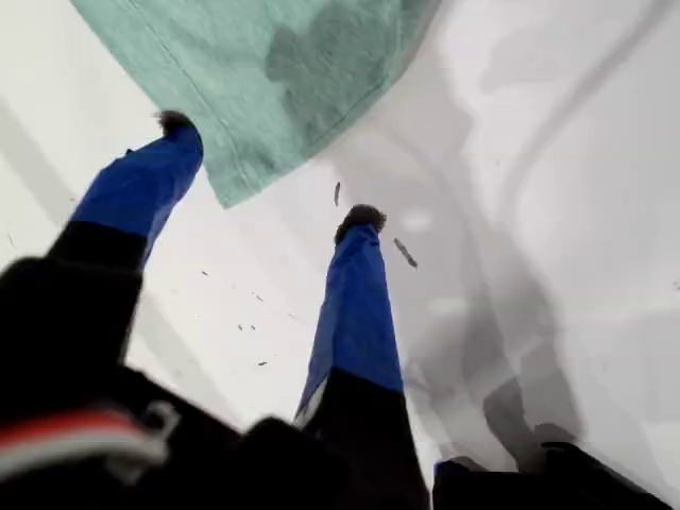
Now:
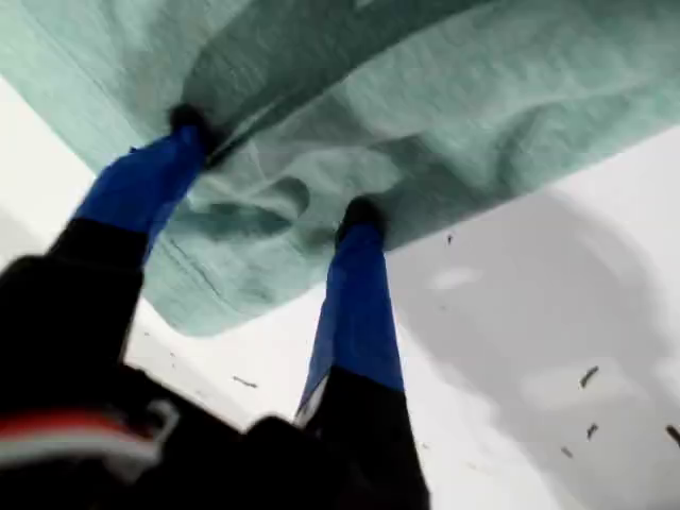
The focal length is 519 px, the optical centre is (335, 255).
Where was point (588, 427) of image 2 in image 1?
hidden
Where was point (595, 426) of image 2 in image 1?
hidden
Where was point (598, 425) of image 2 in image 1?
hidden
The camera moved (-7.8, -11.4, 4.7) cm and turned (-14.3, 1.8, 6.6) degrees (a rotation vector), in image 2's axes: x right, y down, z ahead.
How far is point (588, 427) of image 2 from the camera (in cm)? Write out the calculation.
Same point in image 1: hidden, so can't triangulate
Depth ≈ 16.1 cm
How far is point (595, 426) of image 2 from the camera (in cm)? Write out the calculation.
Same point in image 1: hidden, so can't triangulate
Depth ≈ 15.9 cm
